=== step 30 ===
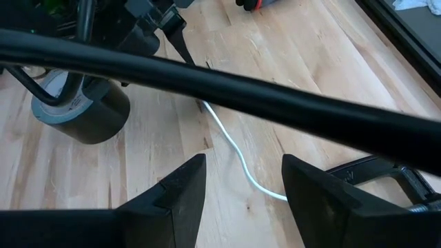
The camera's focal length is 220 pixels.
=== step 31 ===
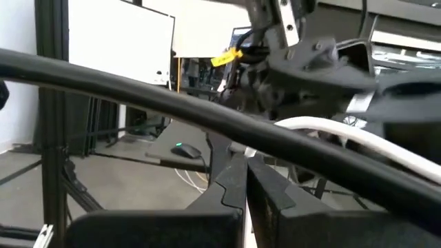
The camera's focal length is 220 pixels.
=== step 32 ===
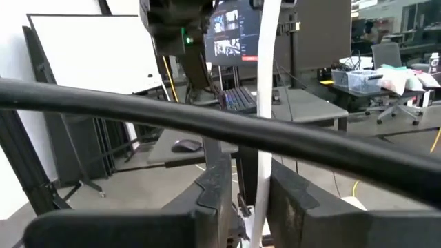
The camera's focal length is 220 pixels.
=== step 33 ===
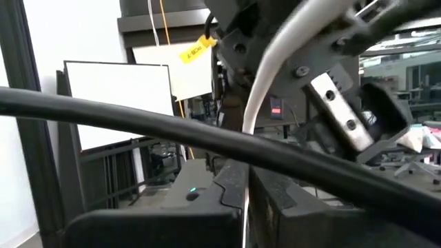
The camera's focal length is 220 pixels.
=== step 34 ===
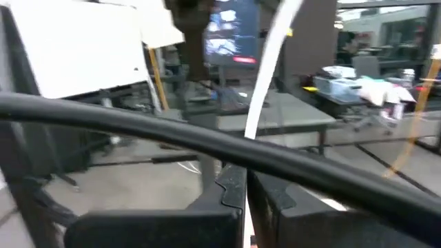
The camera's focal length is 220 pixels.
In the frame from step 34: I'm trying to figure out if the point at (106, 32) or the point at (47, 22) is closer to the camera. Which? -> The point at (47, 22)
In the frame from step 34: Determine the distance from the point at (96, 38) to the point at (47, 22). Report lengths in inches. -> 16.7 inches
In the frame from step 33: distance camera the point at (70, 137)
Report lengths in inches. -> 84.3 inches
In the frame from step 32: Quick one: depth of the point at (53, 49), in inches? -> 78.6 inches
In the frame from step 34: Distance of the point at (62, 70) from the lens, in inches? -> 83.0 inches
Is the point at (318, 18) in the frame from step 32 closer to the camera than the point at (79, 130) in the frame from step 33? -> Nope
